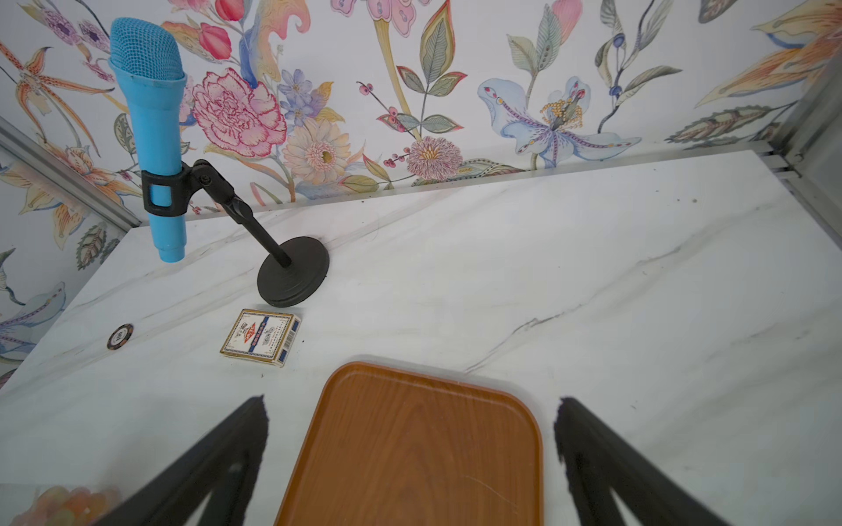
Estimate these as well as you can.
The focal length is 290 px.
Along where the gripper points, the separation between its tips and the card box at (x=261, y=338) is 0.229 meters.
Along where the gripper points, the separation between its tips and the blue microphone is 0.215 meters.
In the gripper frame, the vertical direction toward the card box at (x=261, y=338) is down.
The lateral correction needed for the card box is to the left.
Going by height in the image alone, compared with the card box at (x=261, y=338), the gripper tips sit lower.
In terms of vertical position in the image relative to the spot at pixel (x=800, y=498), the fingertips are further up.
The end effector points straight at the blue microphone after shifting 0.235 meters to the left and 0.063 meters up.
